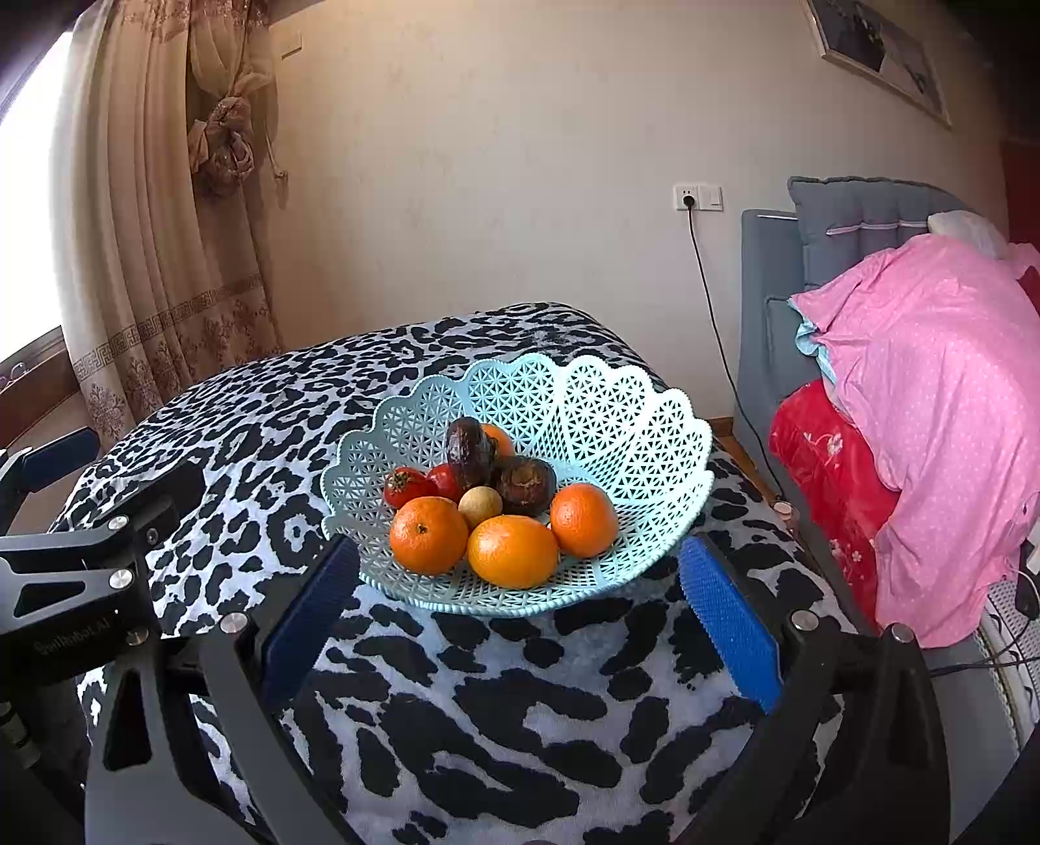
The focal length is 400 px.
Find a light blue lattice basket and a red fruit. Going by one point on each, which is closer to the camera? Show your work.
Light blue lattice basket: pixel (597, 420), depth: about 28.2 cm
Red fruit: pixel (406, 482), depth: about 22.4 cm
Compare the depths: 22.4 < 28.2
Closer: red fruit
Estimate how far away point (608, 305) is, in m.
1.25
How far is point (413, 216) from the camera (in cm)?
112.6
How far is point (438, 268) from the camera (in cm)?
121.0
